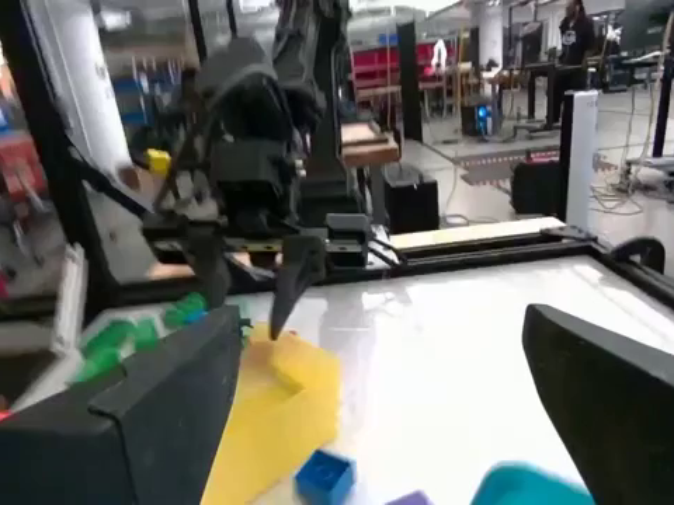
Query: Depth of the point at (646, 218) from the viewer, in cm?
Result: about 335.8 cm
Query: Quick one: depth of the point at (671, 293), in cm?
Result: about 52.6 cm
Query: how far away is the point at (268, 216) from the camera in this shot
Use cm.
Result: about 35.6 cm
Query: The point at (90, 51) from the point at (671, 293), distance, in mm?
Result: about 4097 mm
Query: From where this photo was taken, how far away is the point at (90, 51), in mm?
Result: about 3514 mm
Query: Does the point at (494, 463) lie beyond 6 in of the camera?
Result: yes
